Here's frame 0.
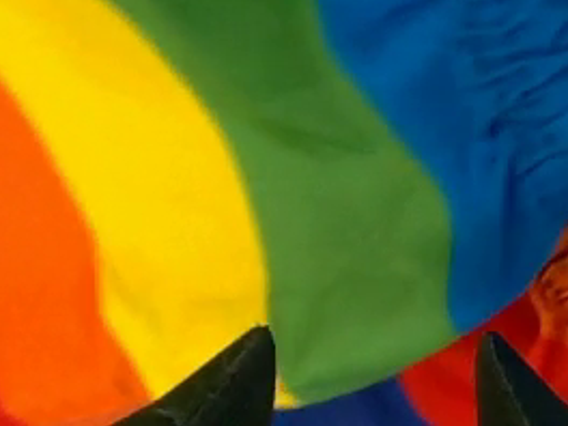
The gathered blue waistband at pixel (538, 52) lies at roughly 0.155 metres from the camera.
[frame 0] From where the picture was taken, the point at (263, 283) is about 0.217 metres away.
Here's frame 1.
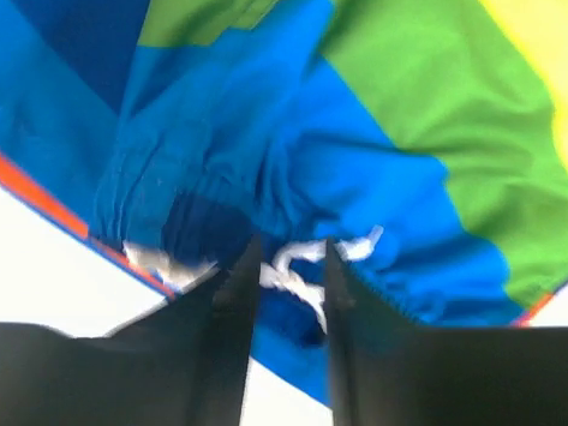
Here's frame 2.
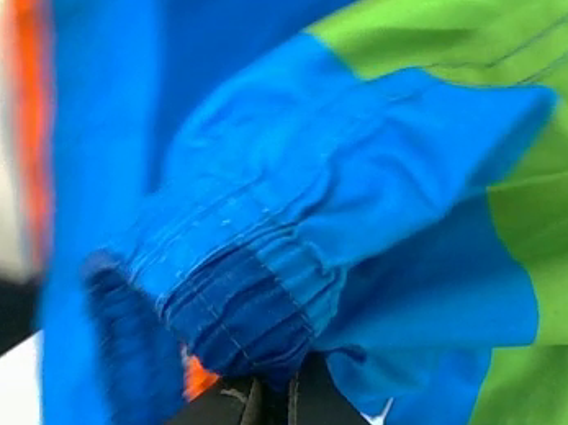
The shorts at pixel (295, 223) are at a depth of 0.124 metres.
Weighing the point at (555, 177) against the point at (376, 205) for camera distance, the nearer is the point at (376, 205).
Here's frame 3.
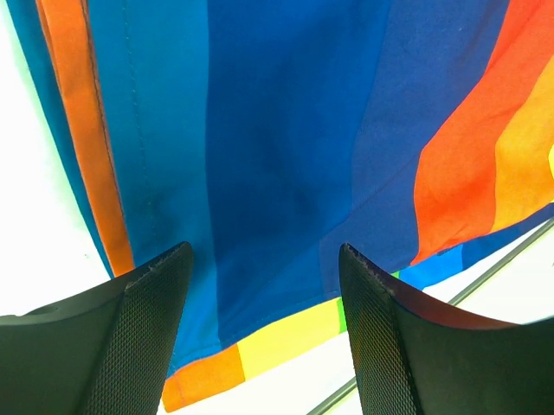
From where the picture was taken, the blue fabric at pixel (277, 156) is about 0.144 metres away.
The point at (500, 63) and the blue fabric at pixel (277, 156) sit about 0.136 metres from each other.
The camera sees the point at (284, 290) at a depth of 0.183 metres.
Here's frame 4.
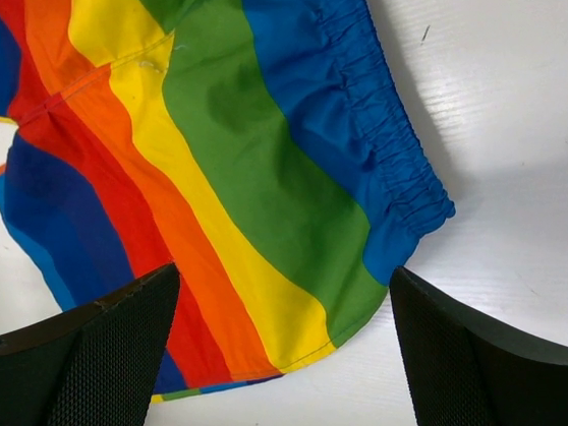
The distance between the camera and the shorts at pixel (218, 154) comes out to 0.234 metres.
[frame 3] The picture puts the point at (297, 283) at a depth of 0.185 metres.
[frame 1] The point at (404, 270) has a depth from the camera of 0.202 metres.
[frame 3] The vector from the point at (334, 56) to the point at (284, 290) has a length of 0.117 metres.
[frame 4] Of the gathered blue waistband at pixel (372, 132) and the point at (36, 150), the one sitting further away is the point at (36, 150).
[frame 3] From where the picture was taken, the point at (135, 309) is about 0.090 metres away.
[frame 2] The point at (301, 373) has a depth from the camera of 0.113 metres.
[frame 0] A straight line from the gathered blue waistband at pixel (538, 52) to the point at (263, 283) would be 0.094 metres long.
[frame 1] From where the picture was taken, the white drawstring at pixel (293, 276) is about 0.173 metres away.
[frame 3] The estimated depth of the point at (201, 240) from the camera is 0.149 metres.
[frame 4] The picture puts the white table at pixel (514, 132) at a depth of 0.205 metres.
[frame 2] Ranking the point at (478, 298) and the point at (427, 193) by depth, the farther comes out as the point at (478, 298).
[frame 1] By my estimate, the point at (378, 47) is 0.159 metres from the camera.
